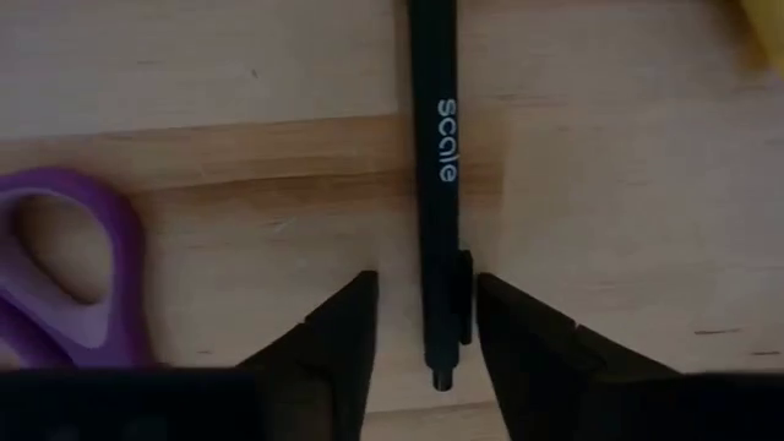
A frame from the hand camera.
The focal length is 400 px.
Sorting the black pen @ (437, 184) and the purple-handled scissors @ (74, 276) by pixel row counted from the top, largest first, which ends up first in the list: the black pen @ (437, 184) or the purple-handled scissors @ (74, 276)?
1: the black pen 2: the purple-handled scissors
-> 2
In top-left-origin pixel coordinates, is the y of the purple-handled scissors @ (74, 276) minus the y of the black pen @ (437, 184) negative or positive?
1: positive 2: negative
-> 1
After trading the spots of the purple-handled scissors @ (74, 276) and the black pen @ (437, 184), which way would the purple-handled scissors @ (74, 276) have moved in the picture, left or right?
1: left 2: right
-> 2
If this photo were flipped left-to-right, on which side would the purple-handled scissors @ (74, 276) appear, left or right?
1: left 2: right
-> 2
